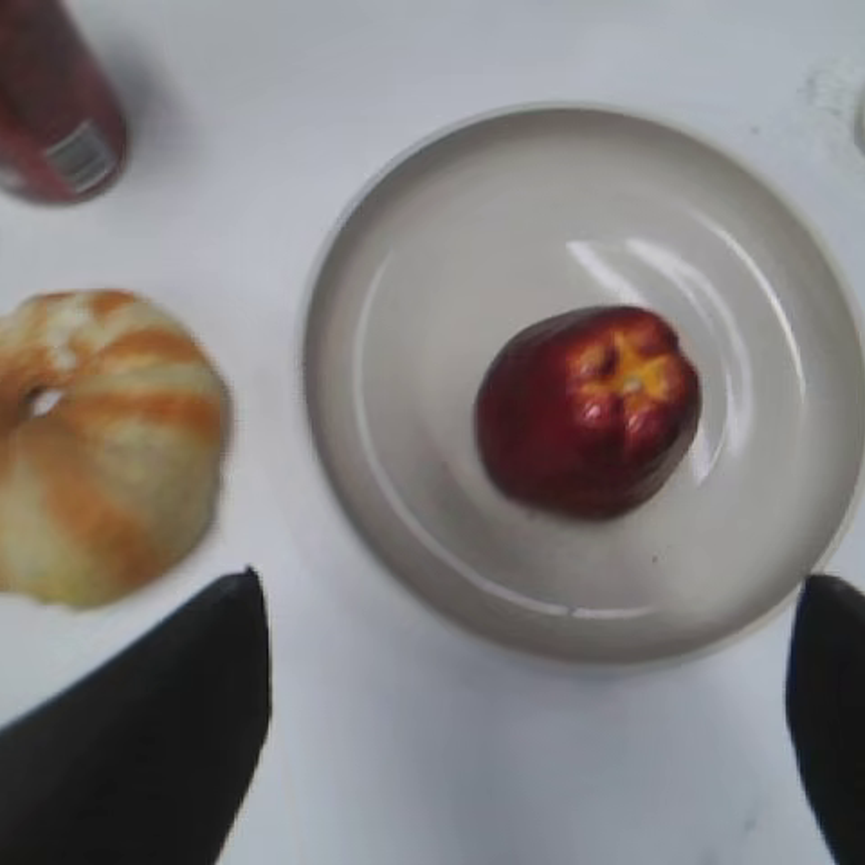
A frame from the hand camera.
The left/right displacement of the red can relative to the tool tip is 154mm left.
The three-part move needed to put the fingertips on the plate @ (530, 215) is 3mm right, 23mm up and 240mm forward.
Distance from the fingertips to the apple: 153mm.
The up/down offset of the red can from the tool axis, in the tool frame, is 67mm up.
